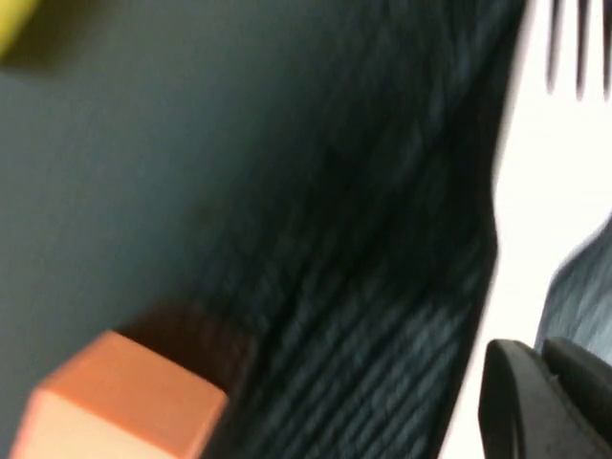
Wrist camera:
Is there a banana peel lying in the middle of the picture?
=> No, there is no banana peel in the middle of the picture.
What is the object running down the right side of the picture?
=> It is a white fork.
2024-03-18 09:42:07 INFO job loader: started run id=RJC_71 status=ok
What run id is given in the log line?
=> The run id is RJC_71.
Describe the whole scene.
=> A close-up, blurry view shows a dark surface with a white fork on the right and an orange block-like object at the lower left. A bit of something yellow shows in the top left corner, and dark gripper fingers are visible at the lower right.
How far is the pale fork at x=546, y=191 from me, looking through this camera (centimeters)? Digits only.
=> 15.3
